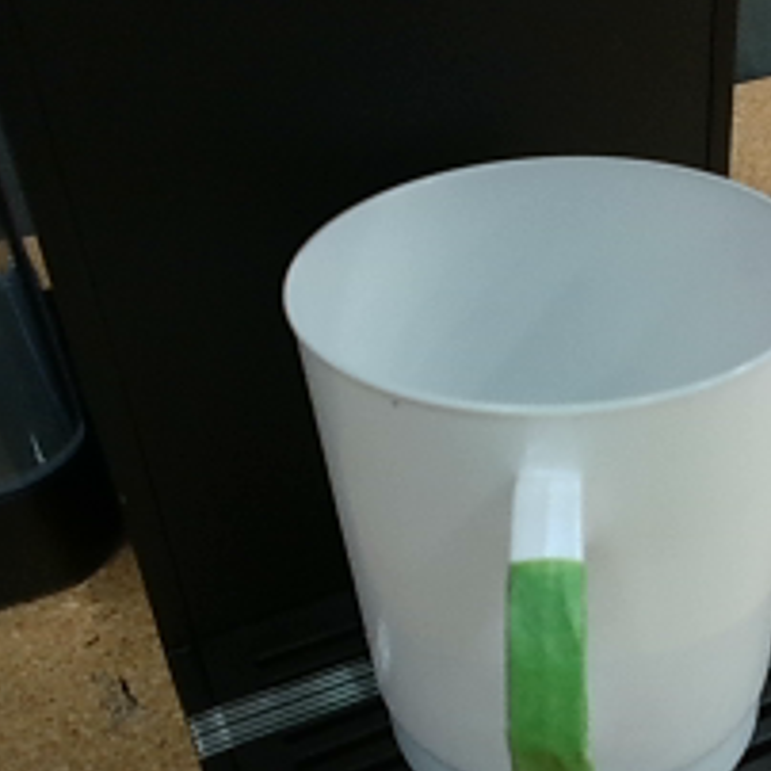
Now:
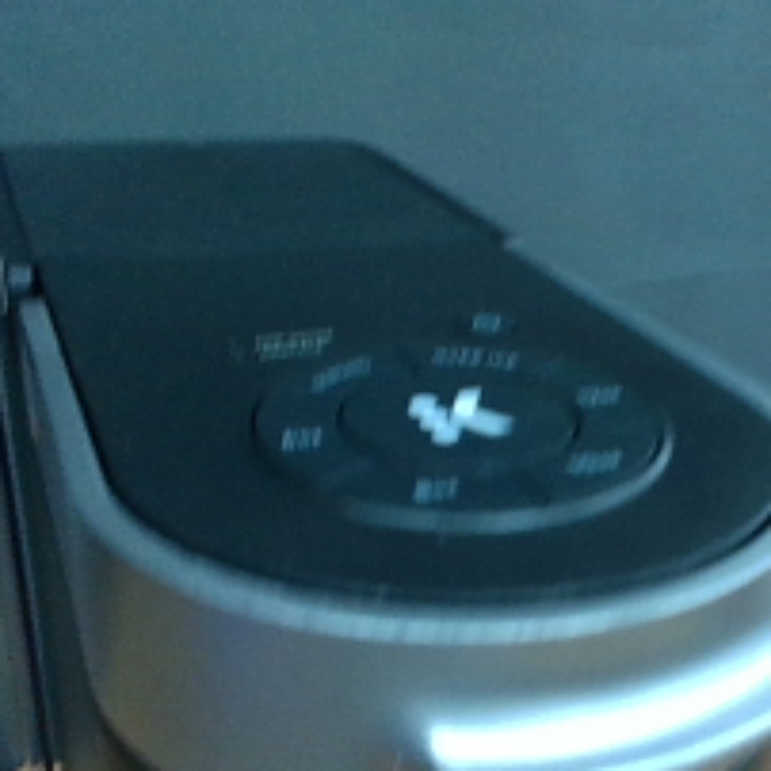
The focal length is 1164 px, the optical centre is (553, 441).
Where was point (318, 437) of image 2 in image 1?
out of view
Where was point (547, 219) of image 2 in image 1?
out of view
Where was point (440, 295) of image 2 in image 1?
out of view
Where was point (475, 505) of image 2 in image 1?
out of view
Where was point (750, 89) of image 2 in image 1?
out of view
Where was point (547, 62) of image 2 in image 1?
out of view
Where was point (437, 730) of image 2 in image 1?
out of view
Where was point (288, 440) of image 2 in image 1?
out of view
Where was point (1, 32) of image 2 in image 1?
out of view
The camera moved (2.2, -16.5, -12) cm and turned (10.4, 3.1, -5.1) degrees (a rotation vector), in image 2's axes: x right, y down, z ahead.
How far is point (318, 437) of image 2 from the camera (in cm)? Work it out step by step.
In image 1: out of view, so can't triangulate
Depth: about 18.1 cm
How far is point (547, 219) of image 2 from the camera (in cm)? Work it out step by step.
In image 1: out of view, so can't triangulate
Depth: about 62.0 cm
